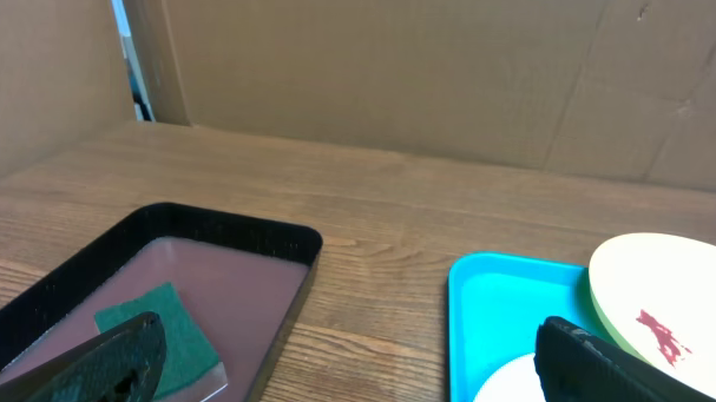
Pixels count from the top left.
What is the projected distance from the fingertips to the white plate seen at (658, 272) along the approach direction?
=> The forward distance from the fingertips along the tool axis to the white plate seen at (658, 272) is 22 centimeters.
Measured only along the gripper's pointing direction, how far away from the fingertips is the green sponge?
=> The gripper's remaining advance to be level with the green sponge is 10 centimeters.
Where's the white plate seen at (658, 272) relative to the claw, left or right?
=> The white plate seen at (658, 272) lies to the gripper's right.
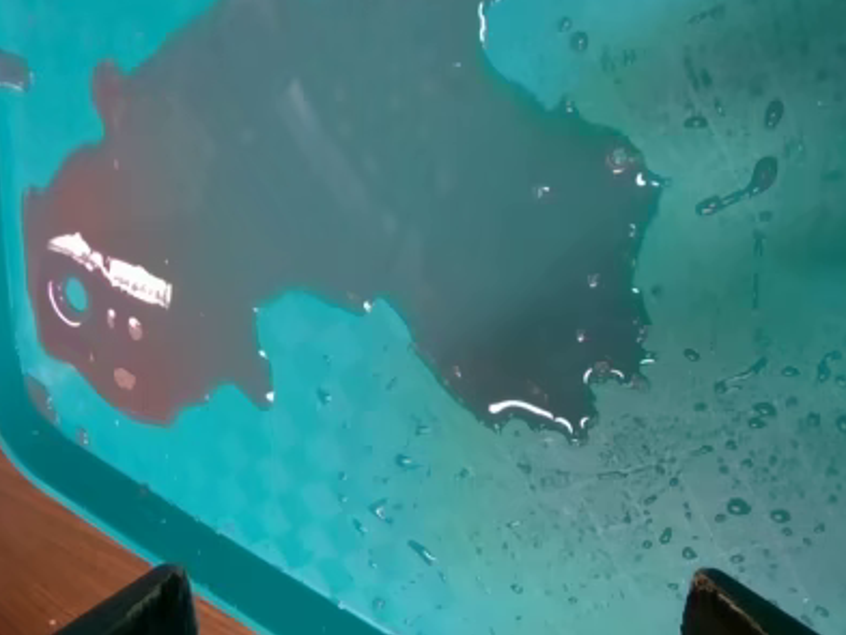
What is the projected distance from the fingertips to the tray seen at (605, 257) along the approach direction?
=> The forward distance from the fingertips along the tool axis to the tray is 7 centimeters.
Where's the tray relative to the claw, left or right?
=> The tray lies to the gripper's right.
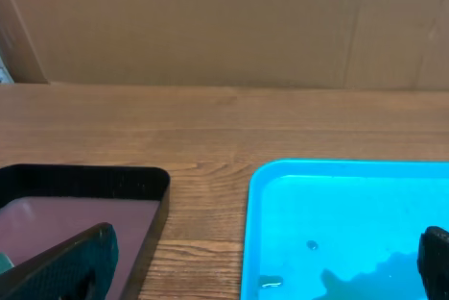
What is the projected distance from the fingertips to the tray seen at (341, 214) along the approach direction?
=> The forward distance from the fingertips along the tool axis to the tray seen at (341, 214) is 18 centimeters.
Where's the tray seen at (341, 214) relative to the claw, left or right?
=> The tray seen at (341, 214) lies to the gripper's right.
